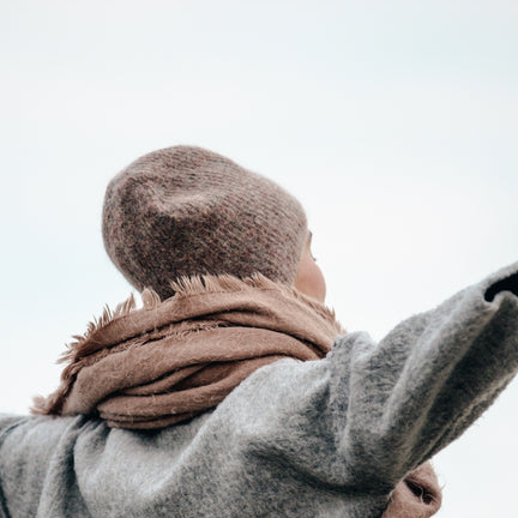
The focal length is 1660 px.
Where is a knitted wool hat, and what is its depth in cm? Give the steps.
Position in the image: (199, 221)
Edge pixels: (103, 211), (307, 233)
Size in pixels = sqrt((307 - 103)**2 + (233 - 211)**2) = 205 px
Real size ~ 22.0 cm
Depth = focal length * real size / size in pixels = 1660 * 22.0 / 205 = 178.1 cm
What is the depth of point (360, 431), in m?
1.42
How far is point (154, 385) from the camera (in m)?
1.69
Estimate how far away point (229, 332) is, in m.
1.66
